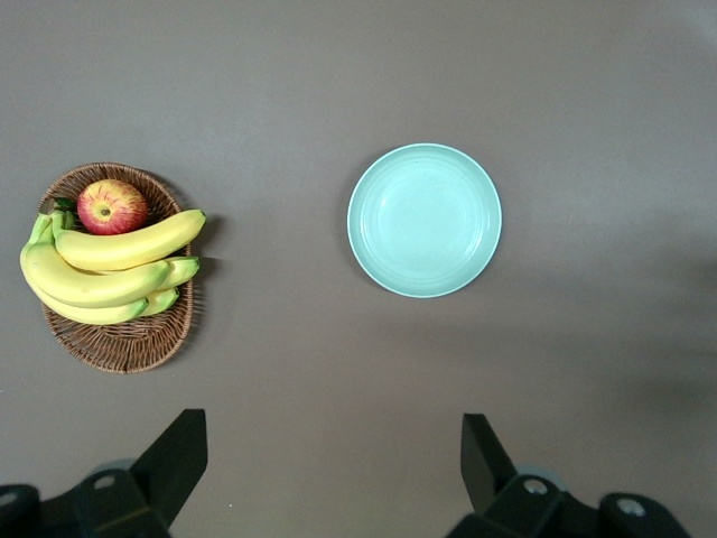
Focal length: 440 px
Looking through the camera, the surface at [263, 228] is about 23.2 inches away.
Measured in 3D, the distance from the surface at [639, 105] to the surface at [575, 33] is 5.0 inches.
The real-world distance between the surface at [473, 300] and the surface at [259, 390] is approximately 13.0 inches.
